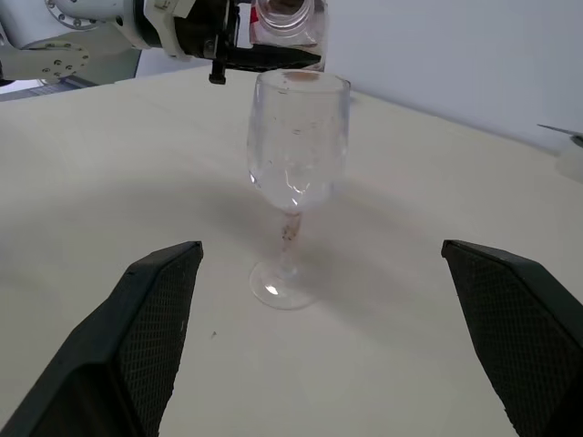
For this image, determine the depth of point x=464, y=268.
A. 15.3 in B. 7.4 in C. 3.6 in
C
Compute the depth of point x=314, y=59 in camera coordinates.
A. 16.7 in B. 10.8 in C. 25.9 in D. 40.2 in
B
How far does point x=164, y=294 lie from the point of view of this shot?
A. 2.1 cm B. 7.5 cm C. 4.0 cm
B
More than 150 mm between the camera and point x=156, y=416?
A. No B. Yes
A
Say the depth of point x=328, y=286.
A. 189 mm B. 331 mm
B
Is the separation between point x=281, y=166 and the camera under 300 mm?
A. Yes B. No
A
